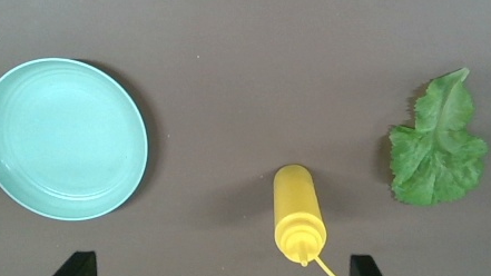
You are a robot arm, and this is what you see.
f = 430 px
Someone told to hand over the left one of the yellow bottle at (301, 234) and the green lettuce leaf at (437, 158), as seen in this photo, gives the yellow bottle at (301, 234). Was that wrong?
No.

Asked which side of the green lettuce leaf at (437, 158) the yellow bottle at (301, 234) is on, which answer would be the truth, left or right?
Left.

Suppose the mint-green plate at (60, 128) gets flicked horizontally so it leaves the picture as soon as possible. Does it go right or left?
Left.

